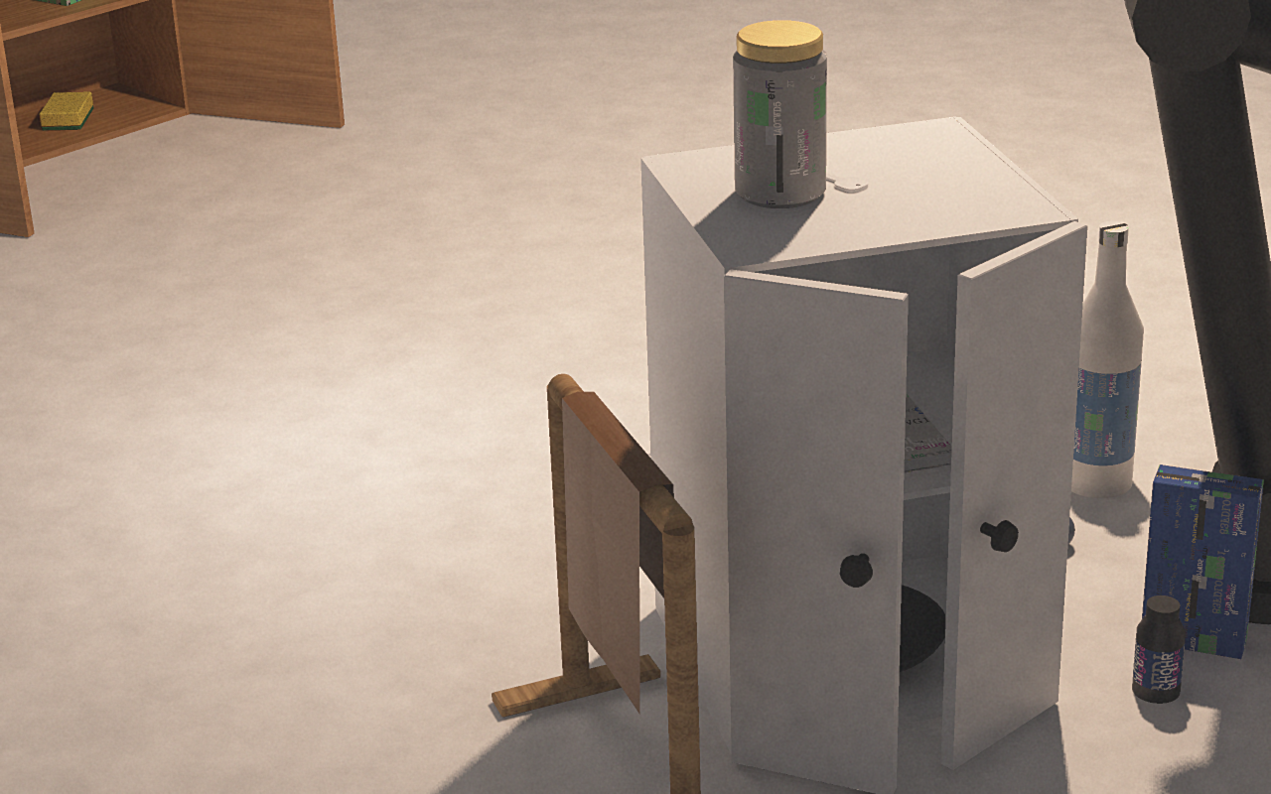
[request] Not the pixel distance, the real one: how far is the key @ 848,183 from the box @ 1204,554 (m)?
[reply] 0.51
[request] Depth of the box @ 1204,554 from the viewer (m)?
[reply] 2.17
[request] between the jar @ 779,113 and the bottle @ 1107,375 which is further from camera
[reply] bottle
[request] Estimate how far the jar @ 779,113 lies from the spot at 403,531 in the physical scene. I need it in m.
[reply] 0.75
[request] The key @ 848,183 is it farther from camera than the spot at 939,106?
[reply] no
[request] Where along the depth axis is the spot at 1167,648, counting from the camera (m)?
[reply] 2.12
[request] please estimate depth for the spot at 225,14
I need it in m.
[reply] 3.55
